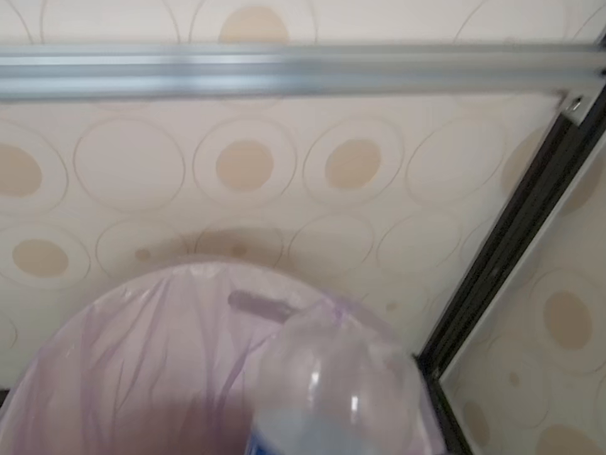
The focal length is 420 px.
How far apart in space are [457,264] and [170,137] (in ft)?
1.32

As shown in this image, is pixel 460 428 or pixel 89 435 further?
pixel 460 428

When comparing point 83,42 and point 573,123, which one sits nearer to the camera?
point 83,42

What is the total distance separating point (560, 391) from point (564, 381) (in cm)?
1.3

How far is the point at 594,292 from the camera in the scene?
0.47m

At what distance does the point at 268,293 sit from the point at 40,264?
0.28 meters

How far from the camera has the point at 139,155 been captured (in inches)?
15.08

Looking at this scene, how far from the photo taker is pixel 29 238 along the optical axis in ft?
1.35

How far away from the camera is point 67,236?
1.384 ft

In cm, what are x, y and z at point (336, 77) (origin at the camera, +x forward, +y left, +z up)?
(35.0, -2.4, 11.2)

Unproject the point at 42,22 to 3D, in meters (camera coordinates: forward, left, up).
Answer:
(0.291, 0.194, 0.142)

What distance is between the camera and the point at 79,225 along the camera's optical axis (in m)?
0.42

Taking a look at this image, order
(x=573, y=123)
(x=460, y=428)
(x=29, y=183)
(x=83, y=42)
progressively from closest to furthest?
(x=83, y=42), (x=29, y=183), (x=573, y=123), (x=460, y=428)

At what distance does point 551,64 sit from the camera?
0.39 metres

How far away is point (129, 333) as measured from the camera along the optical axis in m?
0.34

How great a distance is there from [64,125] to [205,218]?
164 mm

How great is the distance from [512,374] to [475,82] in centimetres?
36.5

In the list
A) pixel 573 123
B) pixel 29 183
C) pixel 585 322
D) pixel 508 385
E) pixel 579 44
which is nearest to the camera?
pixel 29 183

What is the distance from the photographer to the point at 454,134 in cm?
45.4

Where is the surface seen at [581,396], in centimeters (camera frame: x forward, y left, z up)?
(48.4, -28.3, -16.6)

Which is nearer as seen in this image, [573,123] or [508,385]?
[573,123]

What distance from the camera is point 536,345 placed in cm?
54.0

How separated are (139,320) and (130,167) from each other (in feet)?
0.46
